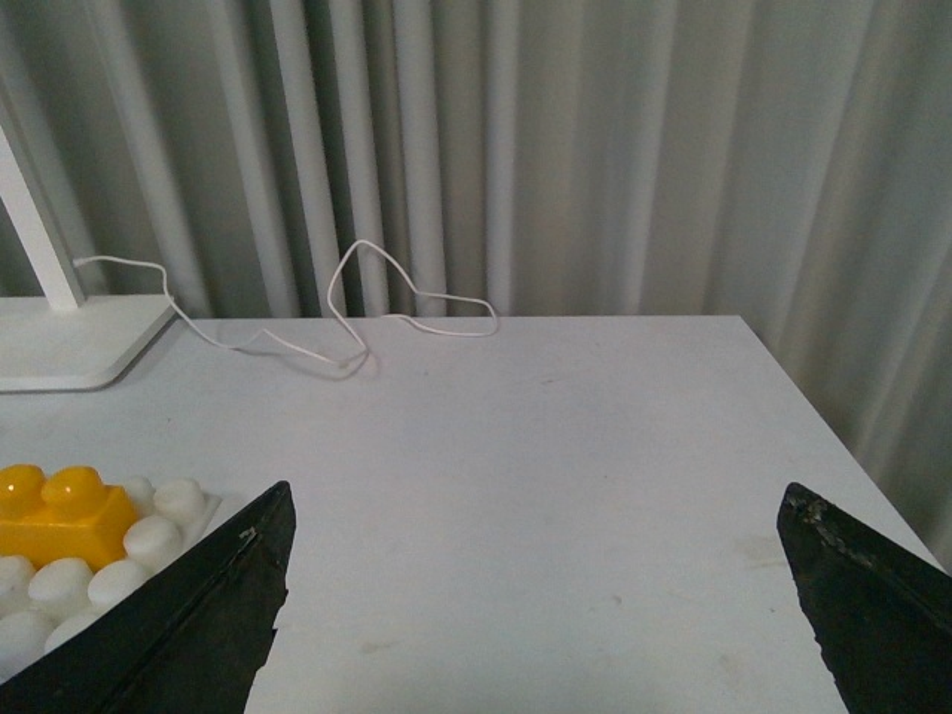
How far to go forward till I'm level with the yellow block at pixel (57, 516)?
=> 14.2 cm
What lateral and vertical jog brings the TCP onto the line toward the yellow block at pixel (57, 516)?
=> Left: 22.1 cm, down: 14.6 cm
